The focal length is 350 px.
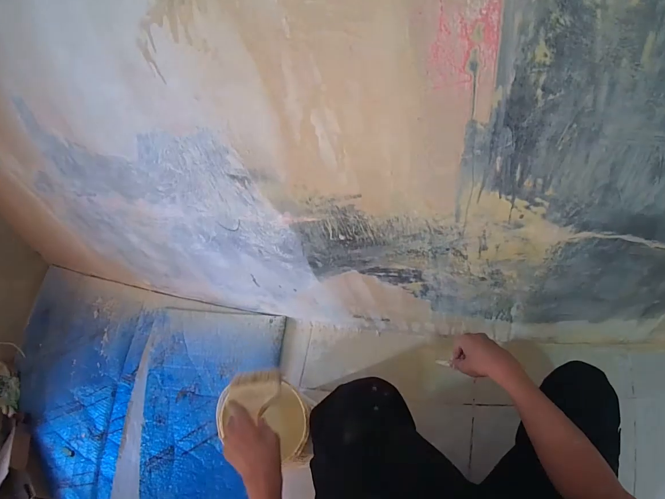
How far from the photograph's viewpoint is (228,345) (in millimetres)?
868

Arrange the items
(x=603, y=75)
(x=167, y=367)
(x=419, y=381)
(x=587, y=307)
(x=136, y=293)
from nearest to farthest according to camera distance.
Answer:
(x=603, y=75)
(x=587, y=307)
(x=419, y=381)
(x=167, y=367)
(x=136, y=293)

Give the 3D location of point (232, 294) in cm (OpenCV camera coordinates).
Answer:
(-25.6, 11.1, 86.4)

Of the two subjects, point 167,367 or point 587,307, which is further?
point 167,367

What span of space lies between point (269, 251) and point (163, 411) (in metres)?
0.584

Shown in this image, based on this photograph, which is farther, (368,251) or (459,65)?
(368,251)

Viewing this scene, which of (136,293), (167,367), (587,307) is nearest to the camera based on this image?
(587,307)

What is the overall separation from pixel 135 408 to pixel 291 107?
3.110 feet

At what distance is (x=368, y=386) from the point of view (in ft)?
1.740

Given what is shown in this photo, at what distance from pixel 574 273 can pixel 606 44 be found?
0.370 m

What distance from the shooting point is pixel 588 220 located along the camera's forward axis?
1.184 feet

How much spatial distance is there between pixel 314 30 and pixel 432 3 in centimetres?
10.9

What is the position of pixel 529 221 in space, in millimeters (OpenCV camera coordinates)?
(250, -36, 401)

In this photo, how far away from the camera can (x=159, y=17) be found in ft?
0.934

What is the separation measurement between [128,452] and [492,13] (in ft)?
3.892

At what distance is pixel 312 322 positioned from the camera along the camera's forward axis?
87.5 cm

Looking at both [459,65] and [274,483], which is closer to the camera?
[459,65]

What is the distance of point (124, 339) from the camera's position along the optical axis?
3.219 feet

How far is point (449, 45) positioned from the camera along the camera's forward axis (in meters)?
0.254

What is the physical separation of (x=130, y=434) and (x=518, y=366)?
1.001 m

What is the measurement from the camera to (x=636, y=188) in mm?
291

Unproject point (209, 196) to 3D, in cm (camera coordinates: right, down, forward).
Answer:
(-20.0, -8.3, 54.1)

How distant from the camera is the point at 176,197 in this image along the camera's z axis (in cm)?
56.8
